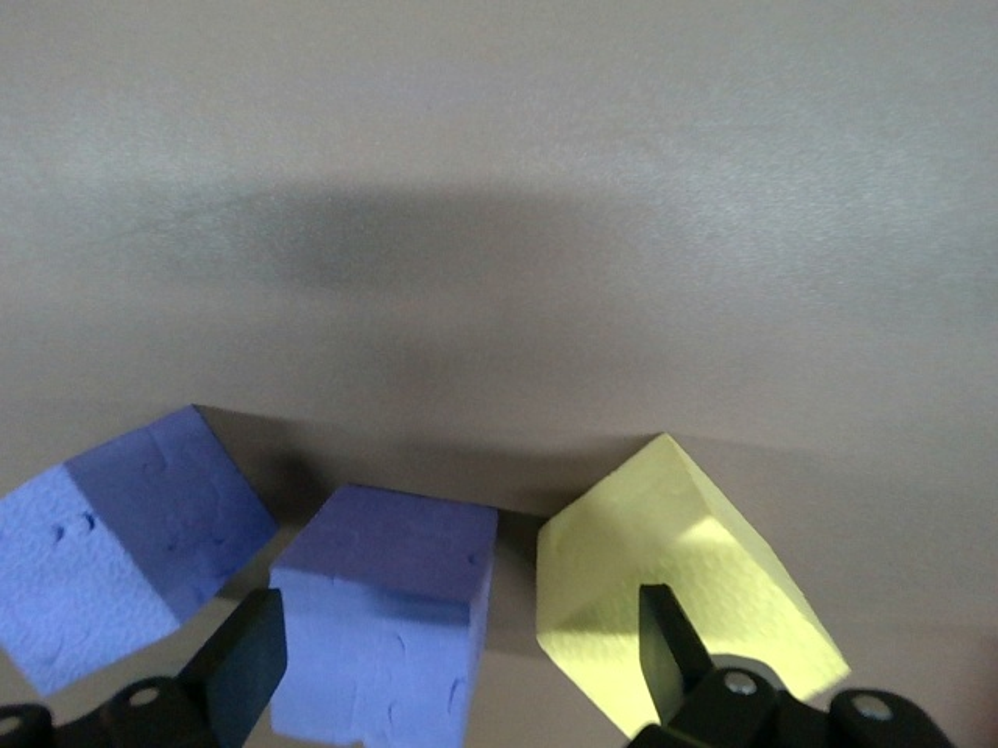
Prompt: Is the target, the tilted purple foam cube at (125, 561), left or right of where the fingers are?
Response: left

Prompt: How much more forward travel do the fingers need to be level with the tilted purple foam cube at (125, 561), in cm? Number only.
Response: 1.1

